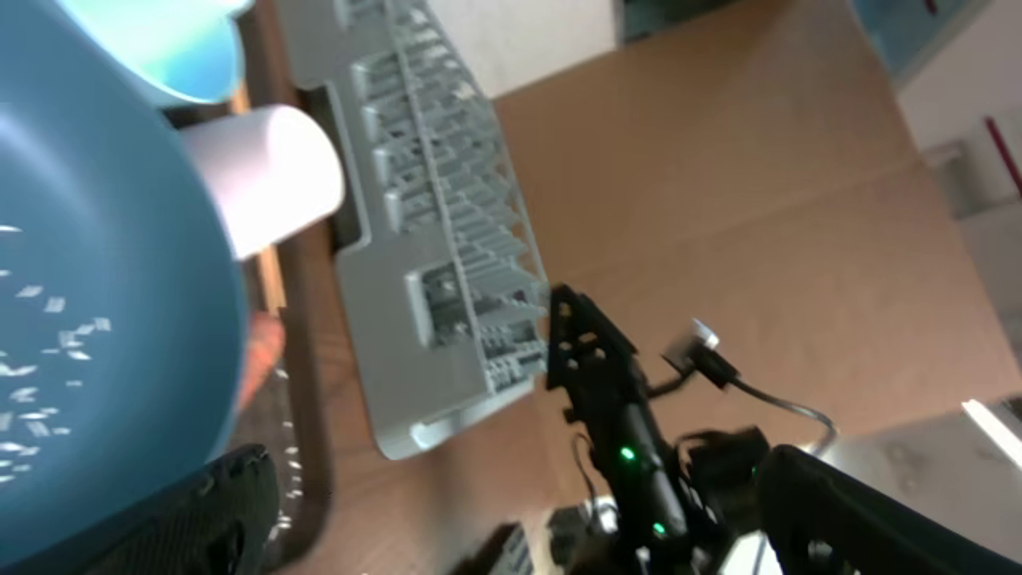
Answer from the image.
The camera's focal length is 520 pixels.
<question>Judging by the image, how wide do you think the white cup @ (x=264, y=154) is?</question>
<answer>6.5 centimetres</answer>
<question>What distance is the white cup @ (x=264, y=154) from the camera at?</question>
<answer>23.4 centimetres</answer>
